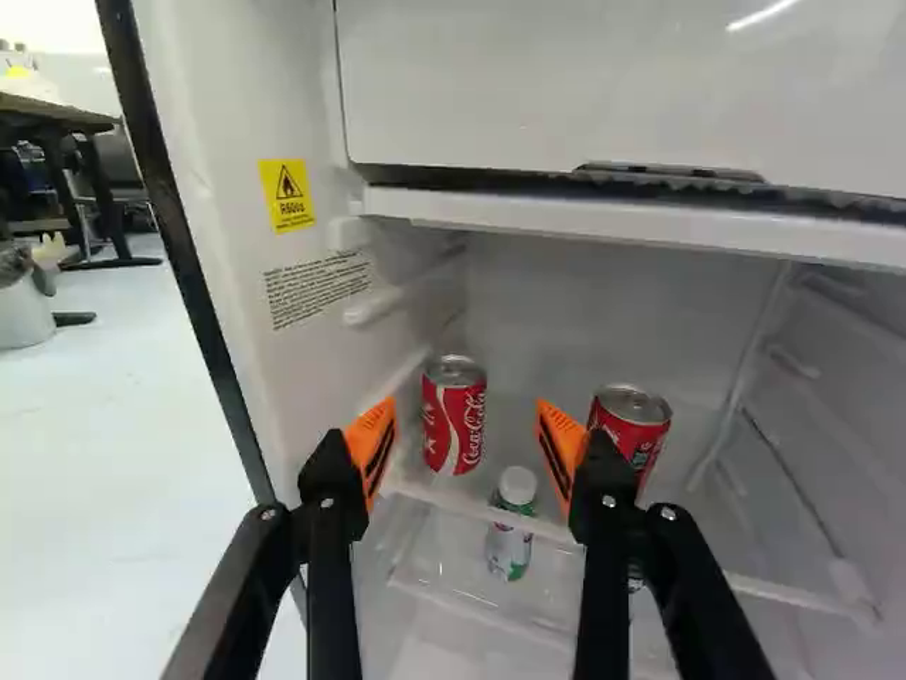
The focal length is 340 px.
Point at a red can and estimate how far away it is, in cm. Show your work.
Location: (453, 418)
Edges: (453, 354), (453, 475)
Apparent size = 475 − 354 = 121 px
Actual size ≈ 11.2 cm
Distance from the camera = focal length × actual size ÷ apparent size = 340 × 11.2 ÷ 121 = 31.5 cm
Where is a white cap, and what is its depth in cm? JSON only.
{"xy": [518, 486], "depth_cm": 35.5}
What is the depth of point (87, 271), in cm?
220.4
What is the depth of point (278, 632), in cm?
50.8
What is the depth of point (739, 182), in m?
0.15
